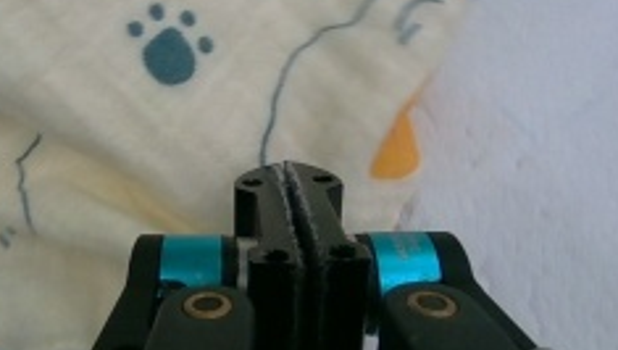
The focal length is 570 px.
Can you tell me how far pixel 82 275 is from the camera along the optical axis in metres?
0.112

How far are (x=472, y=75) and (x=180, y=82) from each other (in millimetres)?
74

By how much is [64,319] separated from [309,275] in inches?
2.31

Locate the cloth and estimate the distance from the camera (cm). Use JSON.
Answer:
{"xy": [61, 35], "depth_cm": 14.4}

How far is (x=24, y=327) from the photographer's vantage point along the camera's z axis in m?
0.119

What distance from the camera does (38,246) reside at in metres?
0.118

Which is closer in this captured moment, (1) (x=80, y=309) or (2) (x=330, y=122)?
(1) (x=80, y=309)

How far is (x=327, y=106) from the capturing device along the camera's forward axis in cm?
13.4

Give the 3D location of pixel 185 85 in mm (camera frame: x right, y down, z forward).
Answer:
(-30, -22, 137)

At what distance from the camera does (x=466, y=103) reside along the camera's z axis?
149mm

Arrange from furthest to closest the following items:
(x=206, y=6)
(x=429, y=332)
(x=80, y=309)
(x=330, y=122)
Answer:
(x=206, y=6) > (x=330, y=122) > (x=80, y=309) > (x=429, y=332)

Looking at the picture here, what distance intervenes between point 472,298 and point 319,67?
0.080 meters

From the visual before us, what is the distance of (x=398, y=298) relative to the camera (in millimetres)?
74

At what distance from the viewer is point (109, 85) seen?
0.444 ft

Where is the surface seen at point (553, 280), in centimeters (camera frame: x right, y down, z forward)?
(5.2, 2.3, 13.2)

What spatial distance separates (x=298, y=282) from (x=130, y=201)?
0.056 m

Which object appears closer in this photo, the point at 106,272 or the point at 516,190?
the point at 106,272

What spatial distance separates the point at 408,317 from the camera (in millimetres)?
70
